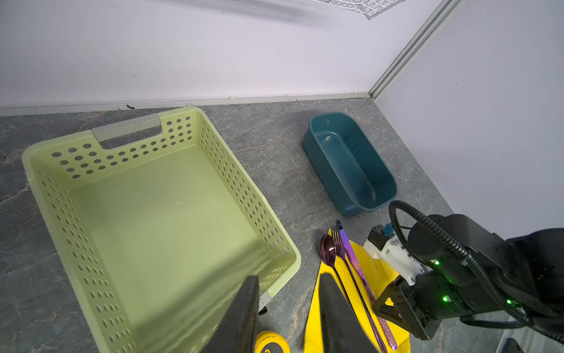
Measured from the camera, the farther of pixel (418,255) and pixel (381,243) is pixel (381,243).
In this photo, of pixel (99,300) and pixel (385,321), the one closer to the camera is pixel (99,300).
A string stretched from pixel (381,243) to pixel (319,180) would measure 7.3 in.
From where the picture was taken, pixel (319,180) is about 18.7 in away.
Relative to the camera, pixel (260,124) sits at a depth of 19.1 in.
